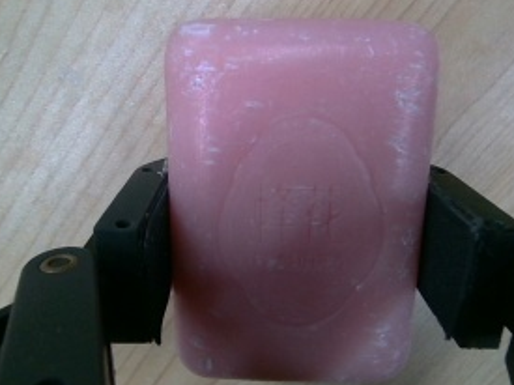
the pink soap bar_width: 5 centimetres.
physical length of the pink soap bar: 7 centimetres.
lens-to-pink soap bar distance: 7 centimetres.
